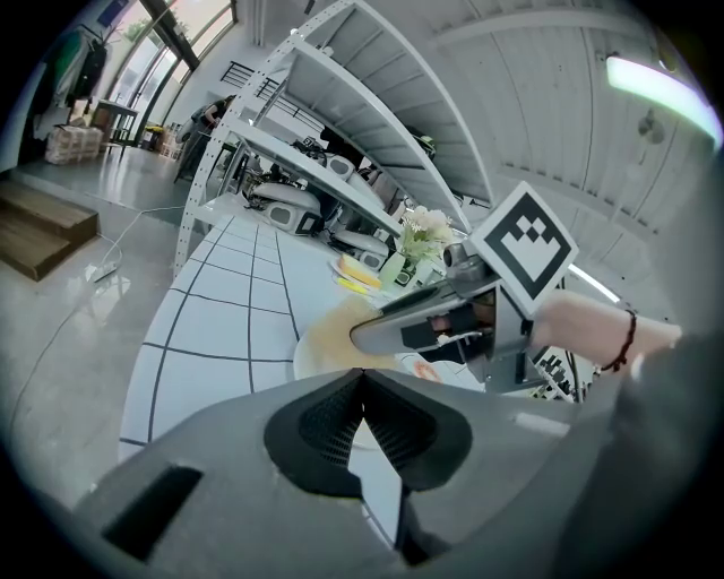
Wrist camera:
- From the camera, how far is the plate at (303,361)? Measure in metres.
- That's 0.15 m.
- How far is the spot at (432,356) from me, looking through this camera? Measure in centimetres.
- It's about 17 cm away.
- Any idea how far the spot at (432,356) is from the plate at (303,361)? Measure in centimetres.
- Around 13 cm.
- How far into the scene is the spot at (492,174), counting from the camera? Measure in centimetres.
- Approximately 194 cm.
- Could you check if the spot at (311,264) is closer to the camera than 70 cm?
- Yes
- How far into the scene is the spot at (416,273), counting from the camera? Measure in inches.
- I'd estimate 68 in.
